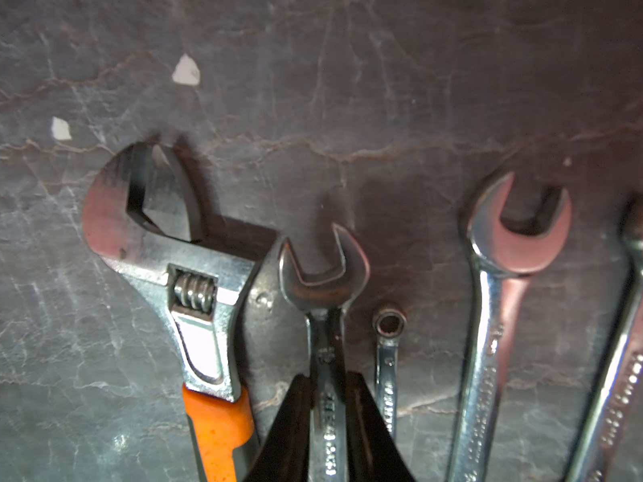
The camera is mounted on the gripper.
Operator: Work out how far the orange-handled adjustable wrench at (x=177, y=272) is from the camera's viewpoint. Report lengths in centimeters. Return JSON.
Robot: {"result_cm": 9.4}
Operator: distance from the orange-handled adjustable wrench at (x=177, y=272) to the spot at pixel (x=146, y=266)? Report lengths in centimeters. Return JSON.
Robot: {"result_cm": 0.9}
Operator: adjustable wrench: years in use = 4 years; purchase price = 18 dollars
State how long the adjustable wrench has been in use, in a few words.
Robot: 4 years
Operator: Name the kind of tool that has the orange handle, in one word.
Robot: Wrench
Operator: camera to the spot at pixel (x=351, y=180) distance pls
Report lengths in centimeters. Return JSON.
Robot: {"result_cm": 9.2}
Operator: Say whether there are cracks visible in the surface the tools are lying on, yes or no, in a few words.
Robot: Yes, cracks are visible.
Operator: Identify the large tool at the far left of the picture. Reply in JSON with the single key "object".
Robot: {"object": "adjustable wrench"}
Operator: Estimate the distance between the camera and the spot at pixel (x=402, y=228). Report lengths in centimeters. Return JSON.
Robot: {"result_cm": 9.5}
